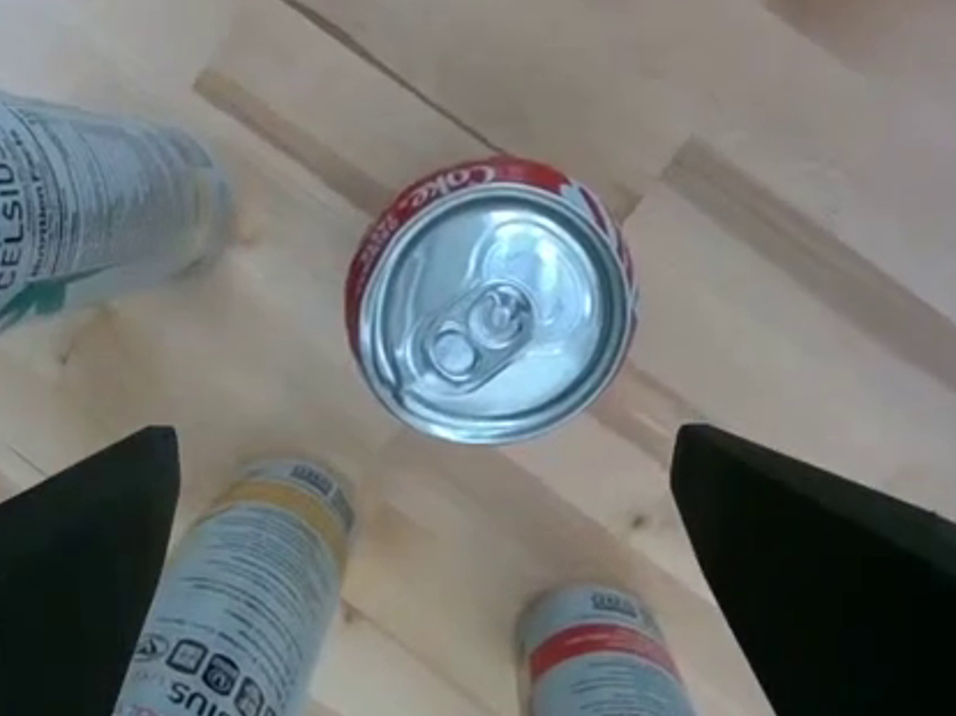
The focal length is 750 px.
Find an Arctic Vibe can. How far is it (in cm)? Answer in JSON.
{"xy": [603, 700], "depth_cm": 22.3}
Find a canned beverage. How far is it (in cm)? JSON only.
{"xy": [493, 294], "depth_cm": 15.0}
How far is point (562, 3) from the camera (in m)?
0.25
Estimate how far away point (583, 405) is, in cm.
15.3
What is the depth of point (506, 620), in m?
0.30
